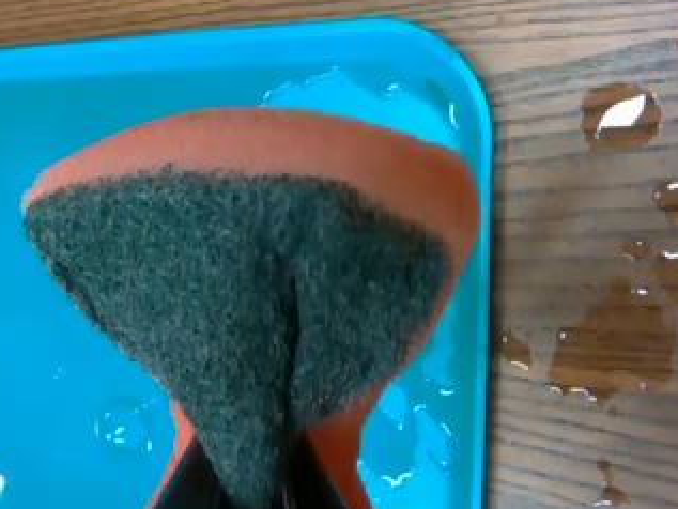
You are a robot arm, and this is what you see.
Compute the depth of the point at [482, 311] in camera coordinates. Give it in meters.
0.268 meters
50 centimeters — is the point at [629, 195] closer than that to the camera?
Yes
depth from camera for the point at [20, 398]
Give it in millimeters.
372 millimeters
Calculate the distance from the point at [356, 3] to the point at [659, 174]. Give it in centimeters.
13.2 centimeters
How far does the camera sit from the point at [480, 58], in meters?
0.271 meters
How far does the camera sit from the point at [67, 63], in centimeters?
33.0 centimeters
